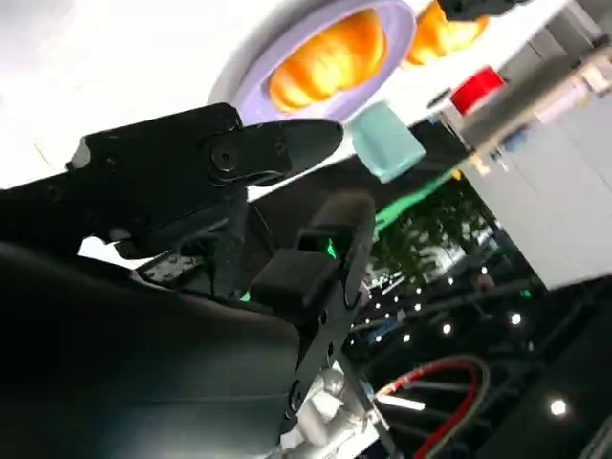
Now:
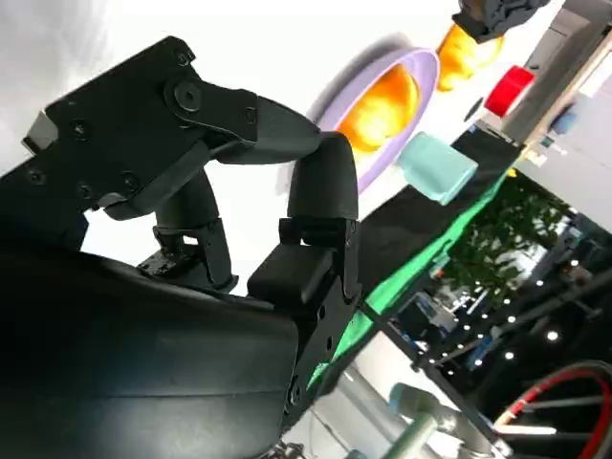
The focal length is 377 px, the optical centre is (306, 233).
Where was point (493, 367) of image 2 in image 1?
[389, 345]
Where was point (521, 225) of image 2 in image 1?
[451, 225]
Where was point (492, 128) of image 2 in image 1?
[451, 125]
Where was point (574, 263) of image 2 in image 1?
[483, 270]
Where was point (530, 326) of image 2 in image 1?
[431, 316]
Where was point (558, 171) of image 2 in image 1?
[496, 185]
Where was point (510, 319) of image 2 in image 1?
[416, 307]
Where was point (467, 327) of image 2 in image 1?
[378, 306]
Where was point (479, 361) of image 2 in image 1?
[379, 338]
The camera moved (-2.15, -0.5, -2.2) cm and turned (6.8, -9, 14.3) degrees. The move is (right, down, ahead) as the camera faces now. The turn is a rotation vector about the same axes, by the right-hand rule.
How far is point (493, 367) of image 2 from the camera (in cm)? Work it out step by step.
Match in image 1: (389, 345)
Lens distortion: small
With the camera's turn undone = (389, 345) rotated by (-6.8, 9, -14.3) degrees = (492, 369)
Shift in y = 369 - 367 = 2 px, too small to triangulate
Estimated depth ≈ 501.7 cm
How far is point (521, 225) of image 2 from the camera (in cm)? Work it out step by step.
Match in image 1: (451, 225)
Lens distortion: small
With the camera's turn undone = (451, 225) rotated by (-6.8, 9, -14.3) degrees = (522, 224)
Shift in x = 522 - 521 = 1 px, too small to triangulate
Estimated depth ≈ 397.5 cm
